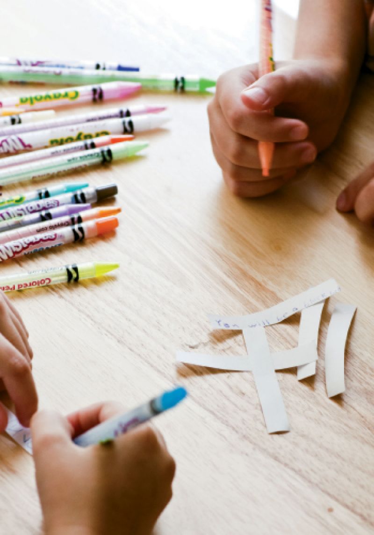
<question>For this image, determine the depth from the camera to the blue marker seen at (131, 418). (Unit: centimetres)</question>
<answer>45.1cm</answer>
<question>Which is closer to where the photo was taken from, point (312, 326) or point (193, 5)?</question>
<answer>point (312, 326)</answer>
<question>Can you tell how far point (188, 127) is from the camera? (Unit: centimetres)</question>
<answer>72.6cm</answer>
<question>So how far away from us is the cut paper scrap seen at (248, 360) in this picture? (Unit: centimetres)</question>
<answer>57.3cm</answer>
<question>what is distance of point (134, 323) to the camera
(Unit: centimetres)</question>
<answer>58.5cm</answer>
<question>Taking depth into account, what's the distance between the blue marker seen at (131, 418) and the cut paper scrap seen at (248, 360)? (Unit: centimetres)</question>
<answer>13.8cm</answer>
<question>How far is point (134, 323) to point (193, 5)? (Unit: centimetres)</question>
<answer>38.1cm</answer>
